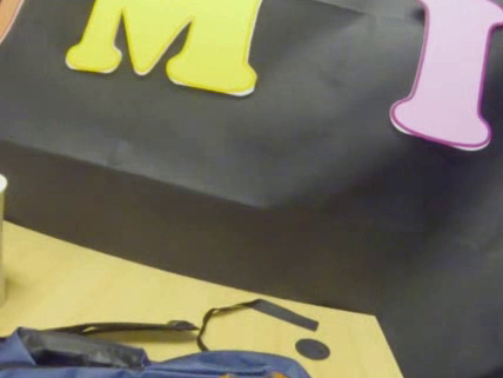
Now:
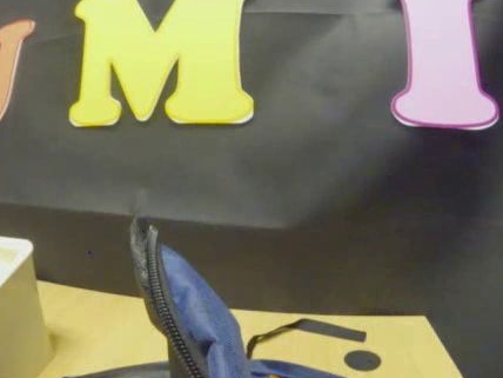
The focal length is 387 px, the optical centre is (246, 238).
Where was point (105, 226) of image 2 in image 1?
[77, 173]
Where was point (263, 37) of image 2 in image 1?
[282, 18]
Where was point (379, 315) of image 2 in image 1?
[332, 307]
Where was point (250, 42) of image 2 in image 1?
[267, 21]
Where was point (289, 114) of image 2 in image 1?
[289, 97]
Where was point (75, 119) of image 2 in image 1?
[72, 61]
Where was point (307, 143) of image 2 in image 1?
[300, 128]
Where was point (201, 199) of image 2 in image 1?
[181, 165]
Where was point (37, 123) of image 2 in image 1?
[31, 59]
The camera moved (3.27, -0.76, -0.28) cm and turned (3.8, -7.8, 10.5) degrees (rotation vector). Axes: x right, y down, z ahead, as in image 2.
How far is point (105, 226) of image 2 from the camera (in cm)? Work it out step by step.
Same point in image 1: (77, 173)
Lens distortion: too large to triangulate
Estimated depth: about 66.5 cm
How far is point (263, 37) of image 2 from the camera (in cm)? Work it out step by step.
Same point in image 1: (282, 18)
Lens distortion: too large to triangulate
Estimated depth: about 53.5 cm
